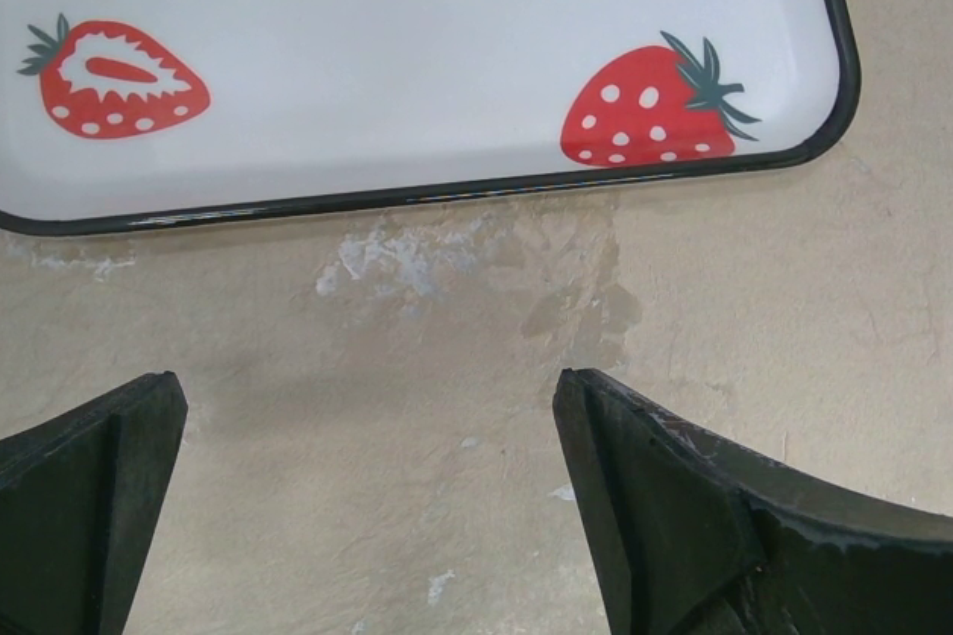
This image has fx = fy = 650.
Distance of the tray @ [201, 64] from the gripper fingertips?
Answer: approx. 0.159 m
